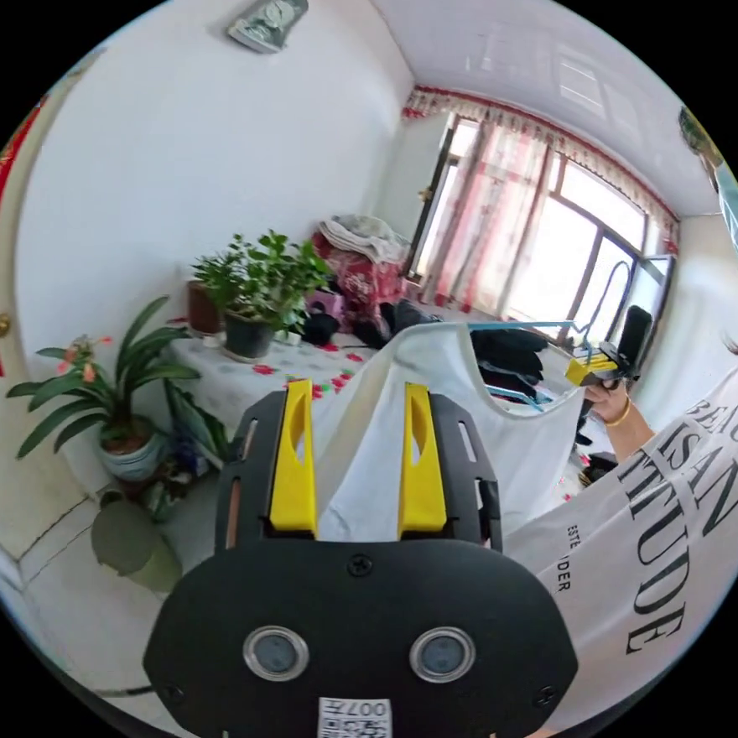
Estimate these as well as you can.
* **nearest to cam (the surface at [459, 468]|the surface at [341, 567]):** the surface at [341, 567]
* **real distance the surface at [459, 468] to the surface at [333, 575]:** 2.2 inches
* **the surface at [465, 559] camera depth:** 1.7 inches
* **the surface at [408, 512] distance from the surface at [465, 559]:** 0.9 inches
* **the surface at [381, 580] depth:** 1.6 inches
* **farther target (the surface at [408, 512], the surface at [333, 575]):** the surface at [408, 512]
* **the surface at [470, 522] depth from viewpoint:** 2.3 inches
